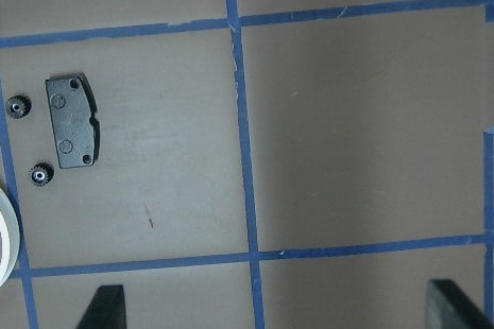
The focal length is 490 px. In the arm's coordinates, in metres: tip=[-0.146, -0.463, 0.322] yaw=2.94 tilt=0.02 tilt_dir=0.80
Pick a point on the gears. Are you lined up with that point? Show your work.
Gears: pixel (17, 107)
Spot straight below the gripper: (252, 129)
Error right in the picture ≈ -0.230 m
Error up in the picture ≈ 0.028 m
Picture right, in the arm's axes = (cos(yaw), sin(yaw)) = (cos(2.94), sin(2.94)) = (-0.980, 0.200)
Picture up, in the arm's axes = (-sin(yaw), cos(yaw)) = (-0.200, -0.980)
Move = error right × picture right + error up × picture up = -0.230 × (-0.980, 0.200) + 0.028 × (-0.200, -0.980) = (0.220, -0.073) m
New position = tip + move = (-0.146, -0.463) + (0.220, -0.073) = (0.074, -0.536) m
Length of the move = √(0.220² + (-0.073)²) = 0.232 m
Lined up (within 0.02 m)? 0.232 ≥ 0.02, so no
